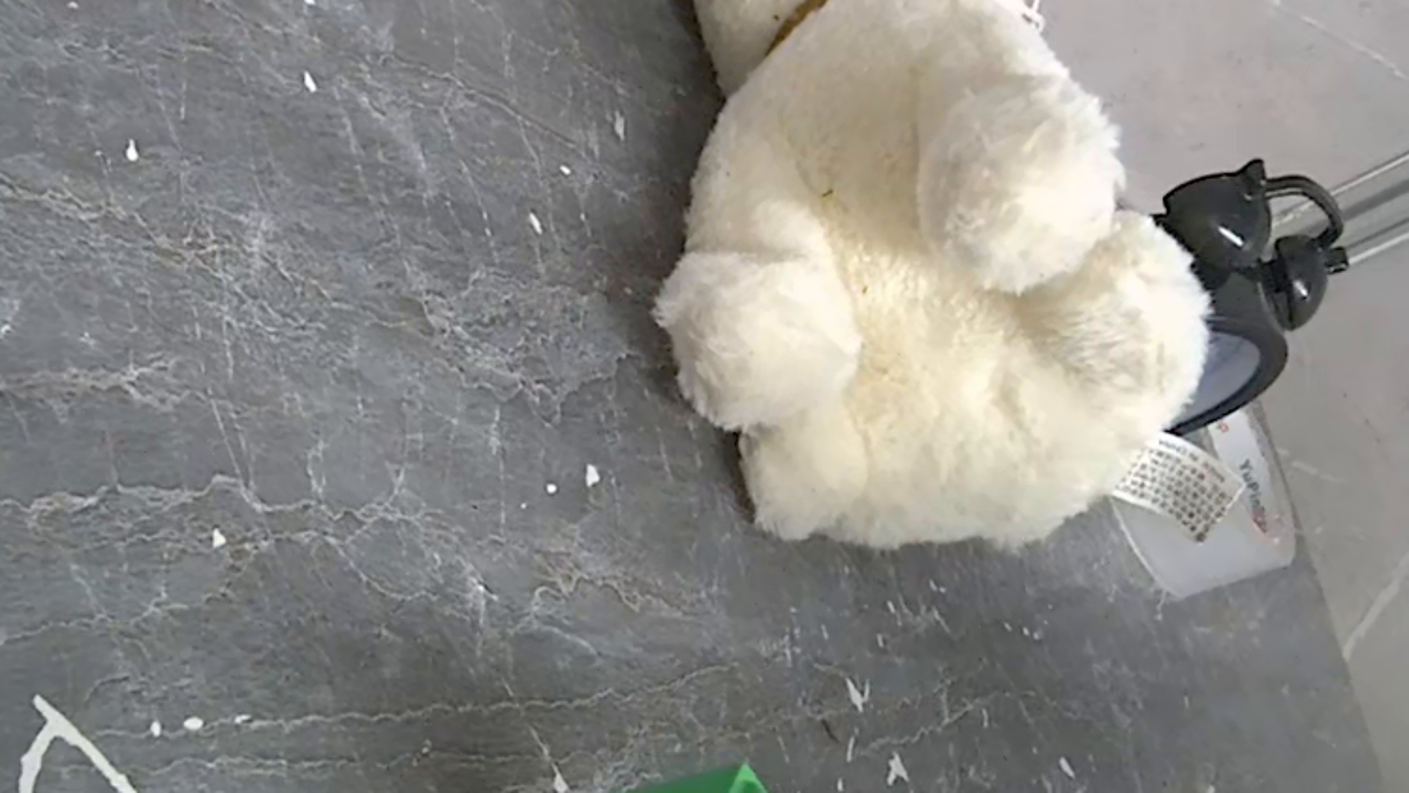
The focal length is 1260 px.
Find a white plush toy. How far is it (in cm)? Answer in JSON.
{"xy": [940, 329], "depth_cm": 35.1}
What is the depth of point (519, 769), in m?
0.28
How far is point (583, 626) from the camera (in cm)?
30.7
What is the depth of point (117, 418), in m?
0.24
